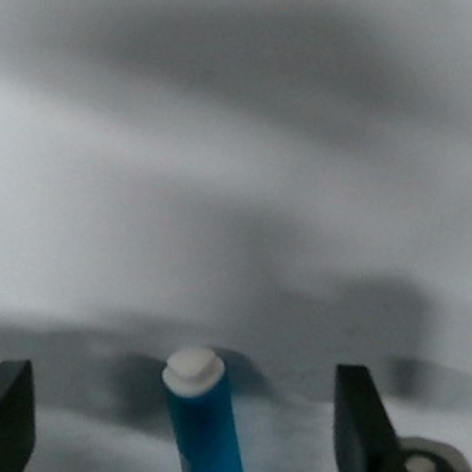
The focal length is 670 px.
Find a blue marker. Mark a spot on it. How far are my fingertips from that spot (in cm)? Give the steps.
Where the fingertips would meet: pixel (189, 393), depth ≈ 16.4 cm
Blue marker: pixel (200, 405), depth ≈ 15.8 cm
Forward = object depth - fingertip depth = 15.8 - 16.4 = -0.6 cm
Right of the fingertips ≈ 0.3 cm
Down from the fingertips ≈ 0.1 cm
Total distance = sqrt(forward^2 + right^2 + down^2) = sqrt((-0.6)^2 + 0.3^2 + 0.1^2) = 0.7 cm
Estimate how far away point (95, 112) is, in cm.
15.3
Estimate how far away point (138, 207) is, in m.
0.16
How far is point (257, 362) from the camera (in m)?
0.17
